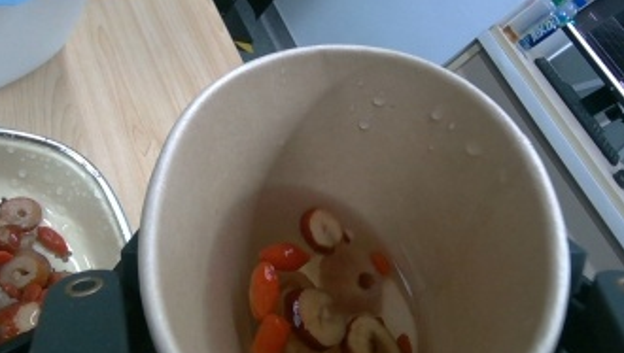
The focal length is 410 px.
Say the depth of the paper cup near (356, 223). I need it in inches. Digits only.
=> 5.7
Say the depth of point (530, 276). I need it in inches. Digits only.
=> 3.0
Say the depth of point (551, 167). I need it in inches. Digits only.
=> 50.1
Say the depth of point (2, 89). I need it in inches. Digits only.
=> 12.2
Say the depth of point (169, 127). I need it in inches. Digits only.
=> 15.8
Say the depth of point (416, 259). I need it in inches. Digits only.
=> 5.1
